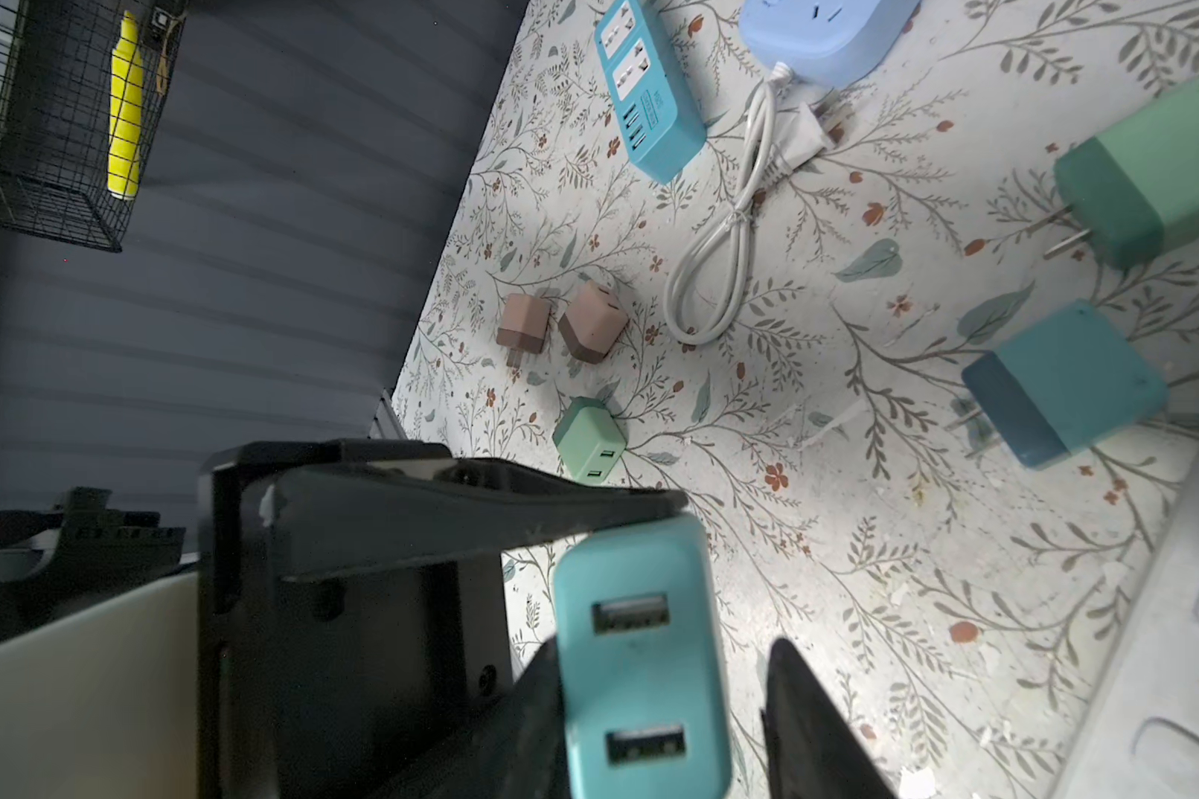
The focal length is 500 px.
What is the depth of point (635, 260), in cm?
38.3
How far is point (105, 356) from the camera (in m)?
0.526
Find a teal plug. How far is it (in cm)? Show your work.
Location: (637, 621)
Opposite edges: (561, 678), (721, 663)
Span in pixels = sqrt((721 - 561)**2 + (678 - 663)**2) = 161 px
Physical span ~ 2.6 cm
Depth = focal length * physical span / span in pixels = 500 * 2.6 / 161 = 8.1 cm
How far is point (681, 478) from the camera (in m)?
0.315
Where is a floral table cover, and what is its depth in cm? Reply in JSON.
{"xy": [944, 574], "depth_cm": 20.9}
